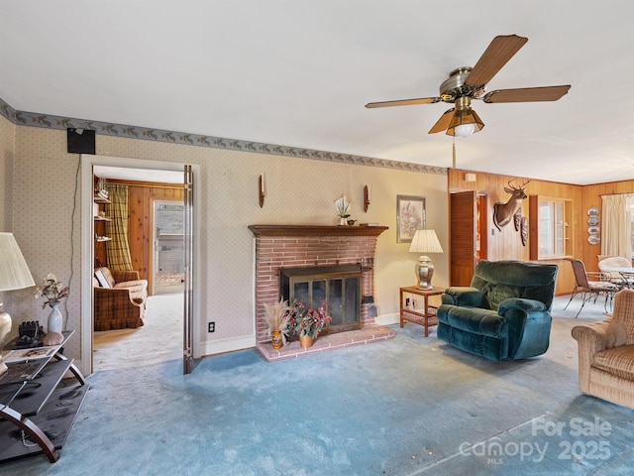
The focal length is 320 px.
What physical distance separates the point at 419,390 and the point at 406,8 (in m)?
2.68

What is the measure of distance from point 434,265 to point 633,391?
2.95 meters

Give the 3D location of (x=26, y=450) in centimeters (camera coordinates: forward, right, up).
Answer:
(189, -173, -126)

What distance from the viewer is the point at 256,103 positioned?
2.66m

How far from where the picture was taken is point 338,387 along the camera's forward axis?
273 centimetres

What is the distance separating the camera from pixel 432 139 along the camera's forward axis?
3.64 metres

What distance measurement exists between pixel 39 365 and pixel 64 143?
1.98 m

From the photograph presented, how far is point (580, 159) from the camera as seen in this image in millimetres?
4551

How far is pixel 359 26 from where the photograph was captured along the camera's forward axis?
1.68 metres

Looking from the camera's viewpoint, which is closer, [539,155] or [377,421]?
[377,421]

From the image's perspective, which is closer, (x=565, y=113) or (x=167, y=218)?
(x=565, y=113)

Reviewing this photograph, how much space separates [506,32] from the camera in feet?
5.65

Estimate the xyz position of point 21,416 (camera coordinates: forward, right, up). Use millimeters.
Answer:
(1754, -1632, -987)

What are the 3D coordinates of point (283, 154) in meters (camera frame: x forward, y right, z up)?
(3.91, -0.41, 1.03)

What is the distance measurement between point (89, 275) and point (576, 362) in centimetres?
488

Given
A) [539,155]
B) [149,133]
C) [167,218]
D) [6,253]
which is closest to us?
[6,253]

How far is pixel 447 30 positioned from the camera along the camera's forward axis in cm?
169

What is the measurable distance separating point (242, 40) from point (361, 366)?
2.88 meters

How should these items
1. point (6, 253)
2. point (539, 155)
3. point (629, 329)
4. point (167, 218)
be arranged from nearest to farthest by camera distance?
point (6, 253)
point (629, 329)
point (539, 155)
point (167, 218)

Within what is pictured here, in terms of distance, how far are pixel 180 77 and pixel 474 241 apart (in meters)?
4.42

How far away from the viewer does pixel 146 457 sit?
189cm

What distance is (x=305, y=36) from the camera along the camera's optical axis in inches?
69.3
